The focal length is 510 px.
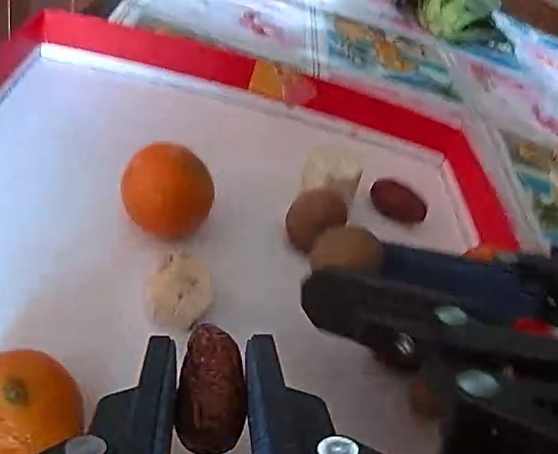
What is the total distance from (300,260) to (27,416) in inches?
4.98

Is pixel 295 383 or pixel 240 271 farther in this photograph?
pixel 240 271

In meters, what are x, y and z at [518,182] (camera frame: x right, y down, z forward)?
(0.170, -0.031, 0.334)

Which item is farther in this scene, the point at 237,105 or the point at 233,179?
the point at 237,105

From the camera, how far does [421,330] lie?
11.2cm

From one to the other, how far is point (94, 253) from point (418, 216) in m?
0.152

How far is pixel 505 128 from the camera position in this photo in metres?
0.387

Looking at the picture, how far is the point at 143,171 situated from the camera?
169mm

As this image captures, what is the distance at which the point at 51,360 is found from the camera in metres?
0.119

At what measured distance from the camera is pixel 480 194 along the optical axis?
0.264m

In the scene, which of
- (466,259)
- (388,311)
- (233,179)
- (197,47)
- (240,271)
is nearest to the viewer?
(388,311)

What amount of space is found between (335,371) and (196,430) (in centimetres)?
8.0

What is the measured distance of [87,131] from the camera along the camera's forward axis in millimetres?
221

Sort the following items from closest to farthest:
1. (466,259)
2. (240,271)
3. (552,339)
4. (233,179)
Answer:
(552,339) < (466,259) < (240,271) < (233,179)

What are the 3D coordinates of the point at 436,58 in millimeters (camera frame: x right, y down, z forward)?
(156, -160, 461)

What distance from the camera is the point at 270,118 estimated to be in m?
0.278

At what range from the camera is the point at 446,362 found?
0.099 meters

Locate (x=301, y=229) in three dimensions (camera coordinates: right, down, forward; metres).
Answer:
(0.009, 0.001, 0.198)

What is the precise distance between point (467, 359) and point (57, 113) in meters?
0.207

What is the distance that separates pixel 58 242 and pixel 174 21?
231 millimetres

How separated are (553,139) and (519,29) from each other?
1.049 feet

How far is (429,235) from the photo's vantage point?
0.249 m

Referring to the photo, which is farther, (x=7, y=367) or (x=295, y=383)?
(x=295, y=383)
